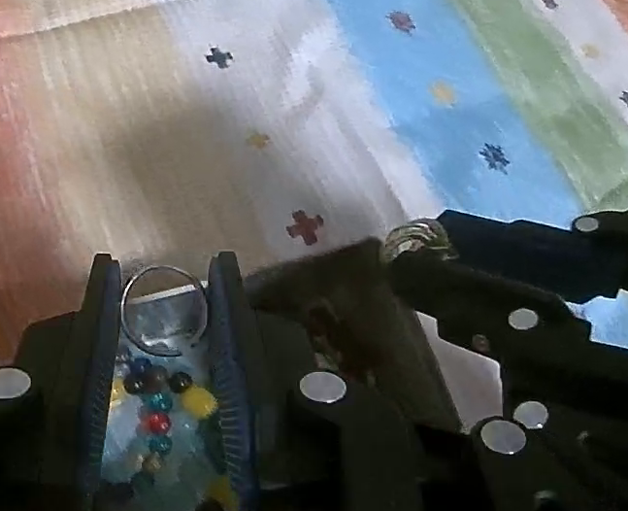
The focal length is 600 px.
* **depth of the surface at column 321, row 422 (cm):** 8.1
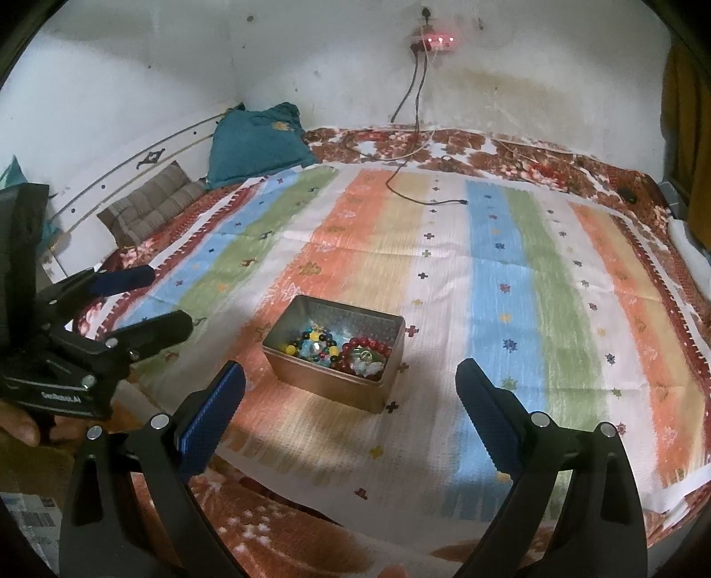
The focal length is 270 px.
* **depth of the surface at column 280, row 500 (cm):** 18.3
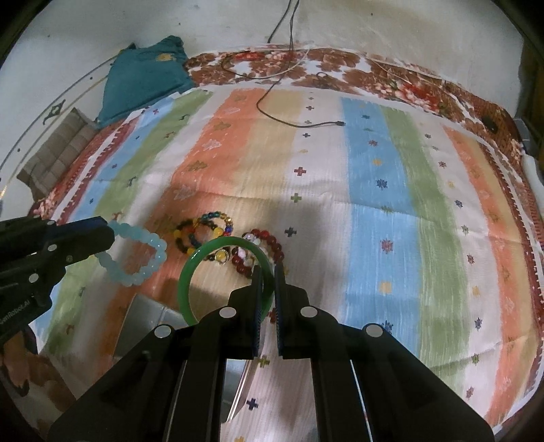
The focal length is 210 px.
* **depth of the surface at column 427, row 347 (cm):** 17.7
